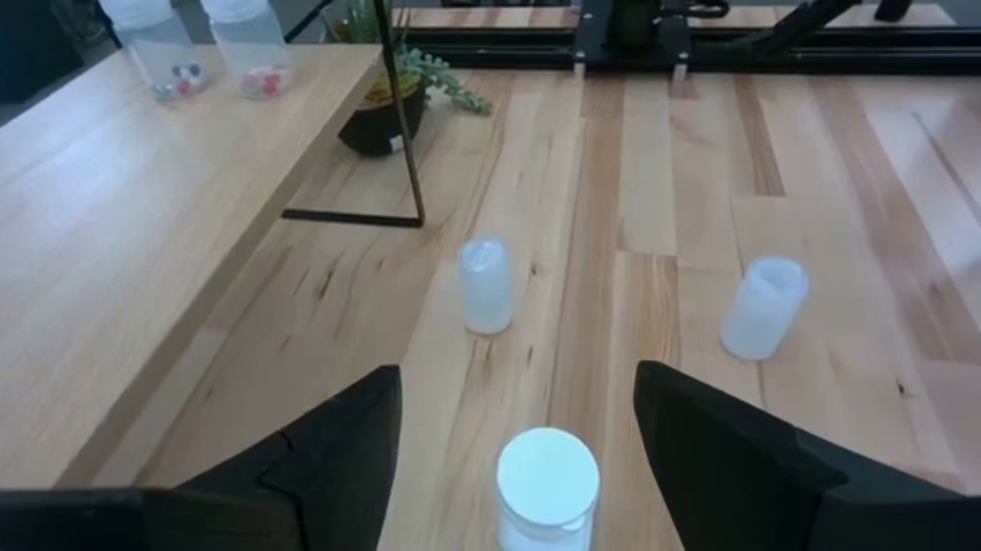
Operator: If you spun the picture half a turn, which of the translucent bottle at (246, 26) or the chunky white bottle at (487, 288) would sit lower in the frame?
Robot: the translucent bottle
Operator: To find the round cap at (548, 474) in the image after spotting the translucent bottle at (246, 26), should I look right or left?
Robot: right
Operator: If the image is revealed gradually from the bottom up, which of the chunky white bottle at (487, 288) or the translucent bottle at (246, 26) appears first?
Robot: the chunky white bottle
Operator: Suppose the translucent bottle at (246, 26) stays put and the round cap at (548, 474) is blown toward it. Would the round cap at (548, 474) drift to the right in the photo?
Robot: no
